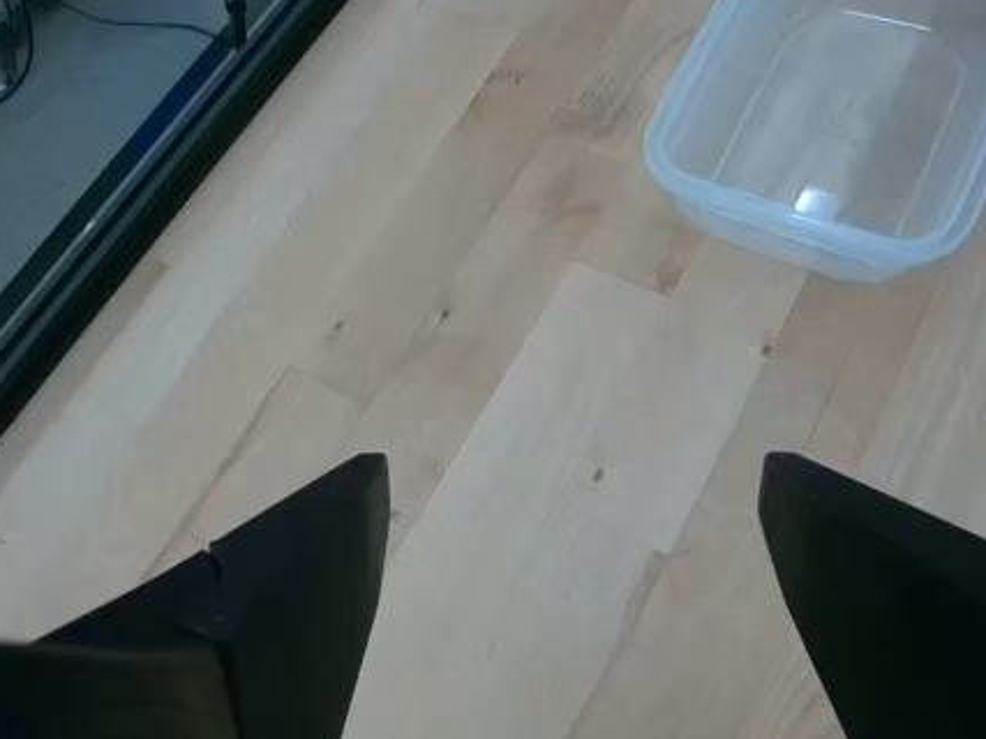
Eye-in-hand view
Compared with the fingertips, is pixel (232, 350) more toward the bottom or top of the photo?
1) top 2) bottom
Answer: 1) top
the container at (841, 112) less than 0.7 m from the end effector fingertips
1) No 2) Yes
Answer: 2) Yes
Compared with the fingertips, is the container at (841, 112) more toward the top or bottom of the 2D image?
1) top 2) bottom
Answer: 1) top
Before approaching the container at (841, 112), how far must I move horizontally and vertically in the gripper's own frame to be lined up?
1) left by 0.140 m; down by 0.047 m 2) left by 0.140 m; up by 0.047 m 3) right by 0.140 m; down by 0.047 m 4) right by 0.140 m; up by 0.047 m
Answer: 4) right by 0.140 m; up by 0.047 m
